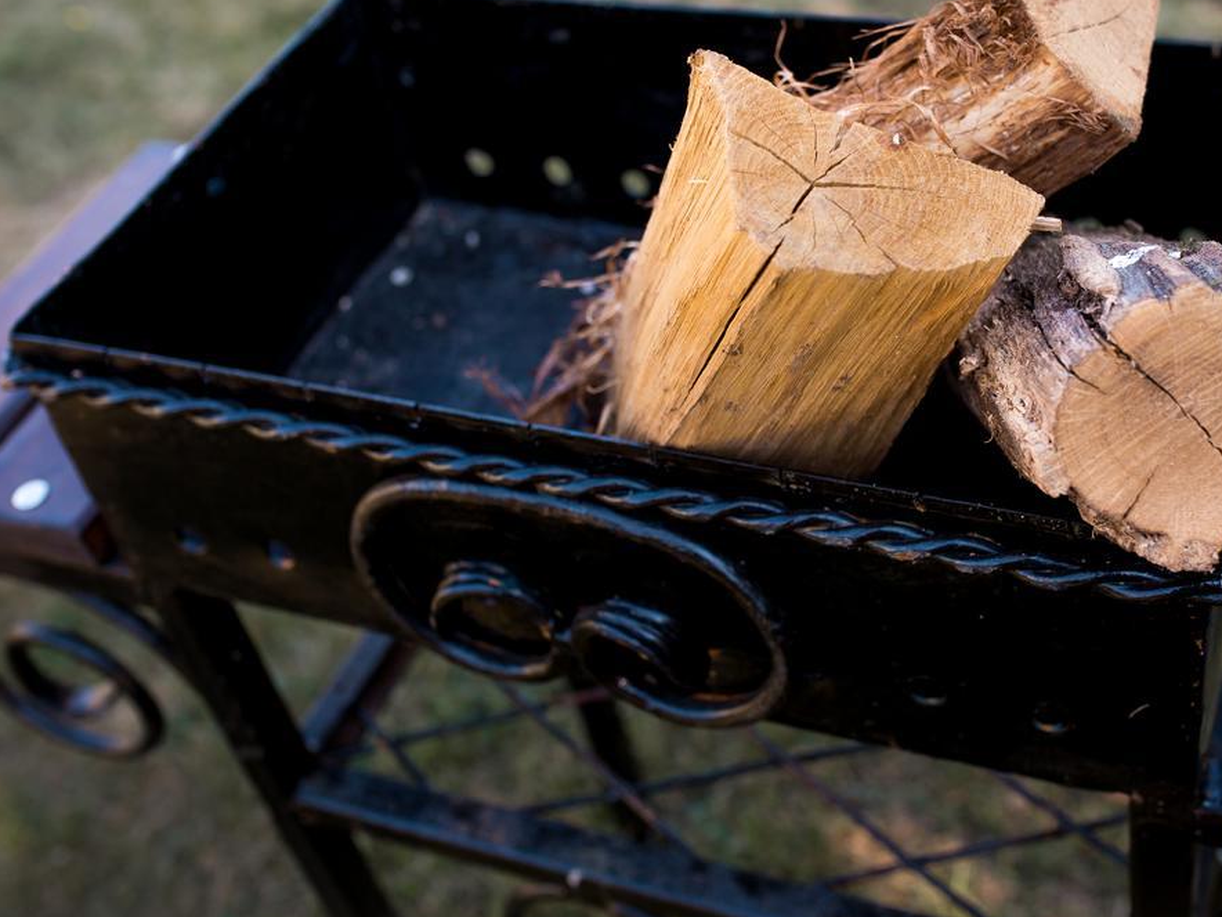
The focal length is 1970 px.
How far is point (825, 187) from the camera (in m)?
0.715
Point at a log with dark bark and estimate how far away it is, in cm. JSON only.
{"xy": [1157, 389], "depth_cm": 69.4}
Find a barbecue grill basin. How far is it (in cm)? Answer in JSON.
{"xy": [574, 540], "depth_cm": 82.2}
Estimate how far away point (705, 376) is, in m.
0.771
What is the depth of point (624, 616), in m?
0.828
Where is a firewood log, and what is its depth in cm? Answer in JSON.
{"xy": [799, 278], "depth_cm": 70.9}
